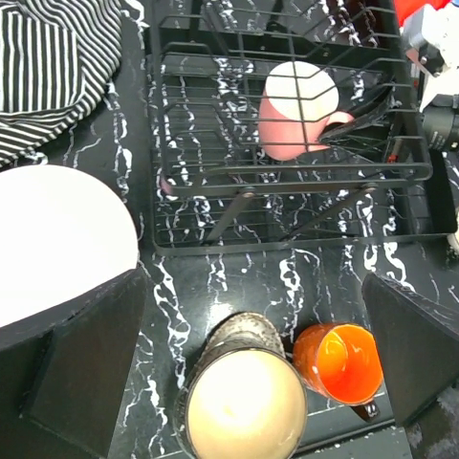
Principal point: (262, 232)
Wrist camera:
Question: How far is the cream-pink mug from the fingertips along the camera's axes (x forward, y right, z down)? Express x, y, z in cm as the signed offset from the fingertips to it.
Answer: (25.0, 4.3, -16.1)

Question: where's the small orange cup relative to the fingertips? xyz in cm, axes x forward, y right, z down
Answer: (33.2, 9.7, 14.4)

